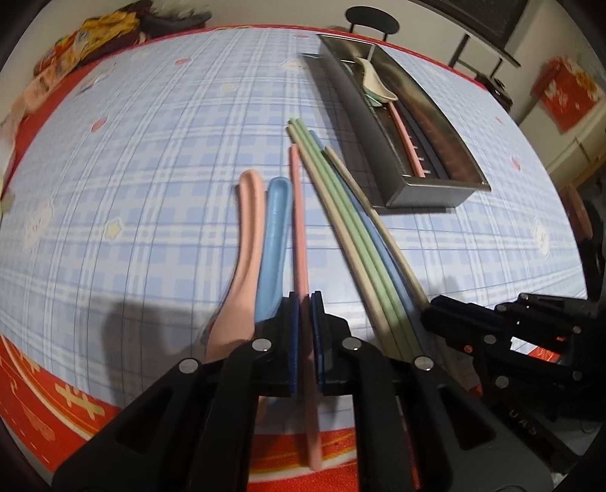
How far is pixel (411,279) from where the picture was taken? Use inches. 5.5in
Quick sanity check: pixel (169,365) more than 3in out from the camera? yep
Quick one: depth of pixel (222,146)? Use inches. 6.7in
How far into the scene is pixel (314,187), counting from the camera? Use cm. 16.4cm
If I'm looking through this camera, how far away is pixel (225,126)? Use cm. 17.9cm
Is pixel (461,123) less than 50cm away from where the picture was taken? yep
